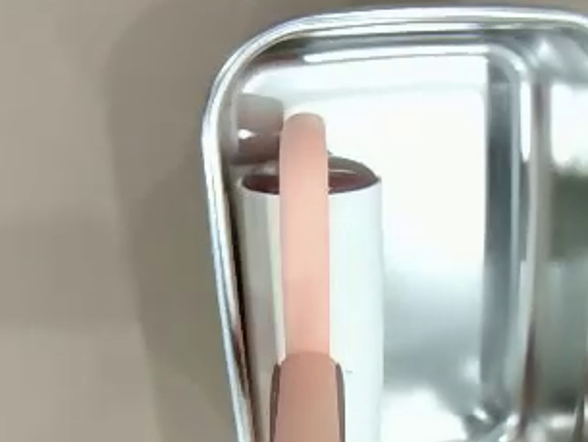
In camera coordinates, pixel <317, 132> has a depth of 17.8 cm.
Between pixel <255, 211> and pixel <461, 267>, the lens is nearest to pixel <255, 211>.
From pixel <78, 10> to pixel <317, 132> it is 9.0 cm.
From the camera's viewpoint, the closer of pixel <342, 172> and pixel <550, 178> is pixel <342, 172>.
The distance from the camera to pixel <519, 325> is 26.0 cm.
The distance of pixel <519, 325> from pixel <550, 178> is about 6.0 cm.
